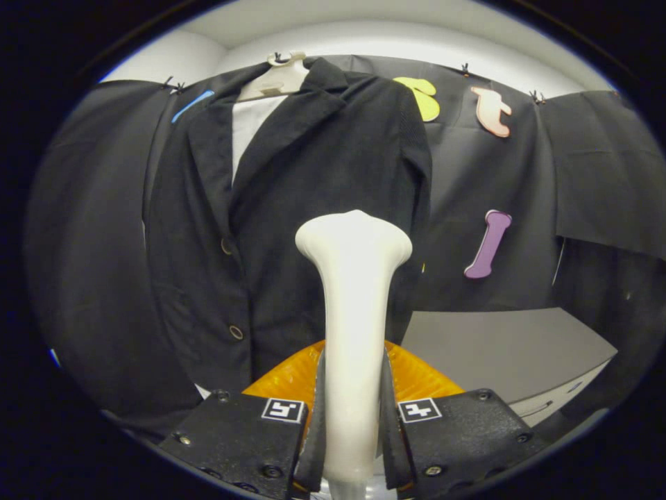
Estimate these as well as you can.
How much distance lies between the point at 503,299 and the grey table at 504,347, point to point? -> Somewhere around 579 millimeters.
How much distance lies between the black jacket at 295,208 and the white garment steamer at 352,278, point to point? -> Somewhere around 124 millimeters.
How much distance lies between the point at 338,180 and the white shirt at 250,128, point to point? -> Somewhere around 144 millimeters.
